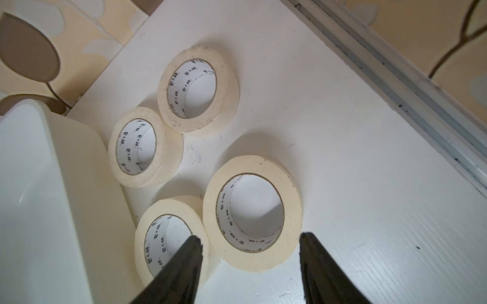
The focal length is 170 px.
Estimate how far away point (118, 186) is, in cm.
28.5
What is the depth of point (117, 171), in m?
0.26
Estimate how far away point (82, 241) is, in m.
0.19
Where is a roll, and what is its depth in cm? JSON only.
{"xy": [251, 253], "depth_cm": 18.5}
